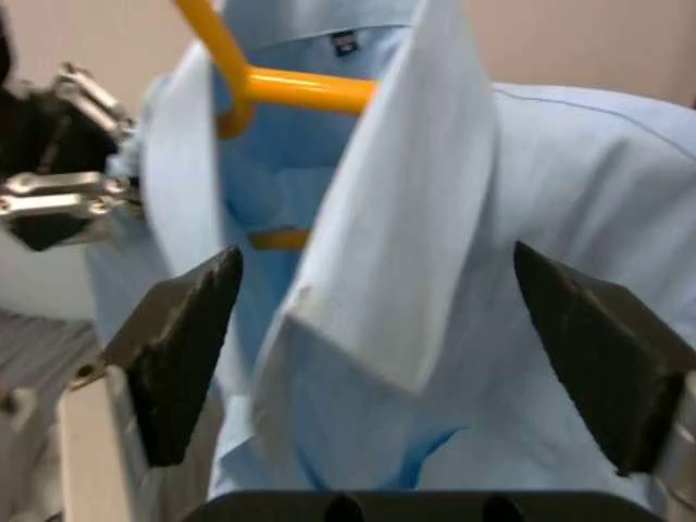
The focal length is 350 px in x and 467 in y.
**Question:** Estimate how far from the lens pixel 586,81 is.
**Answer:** Approximately 22.0 inches.

